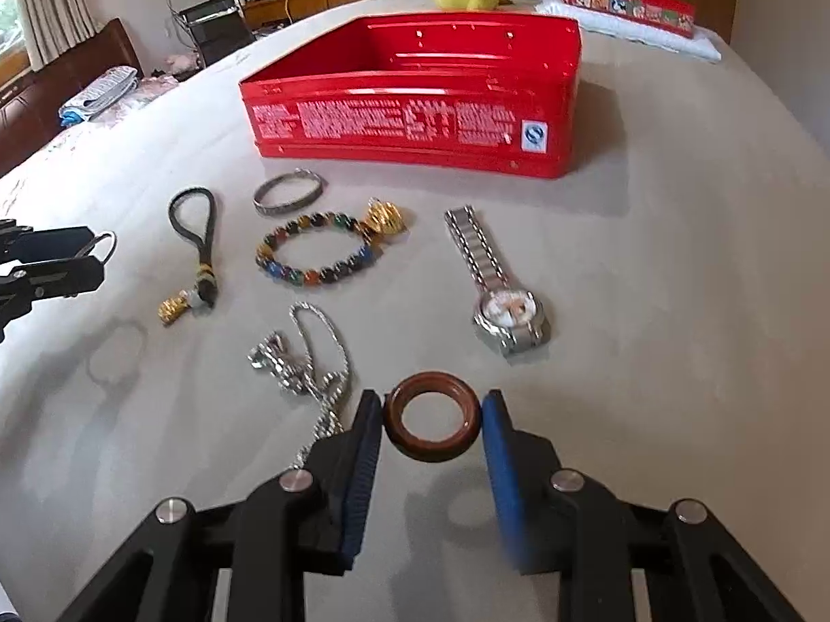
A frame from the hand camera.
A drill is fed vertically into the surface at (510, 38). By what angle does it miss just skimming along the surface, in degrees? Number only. 6
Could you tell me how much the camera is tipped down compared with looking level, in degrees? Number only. 50
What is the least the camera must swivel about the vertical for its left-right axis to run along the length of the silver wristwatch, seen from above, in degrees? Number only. 84
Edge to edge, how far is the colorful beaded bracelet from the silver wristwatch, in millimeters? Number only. 24
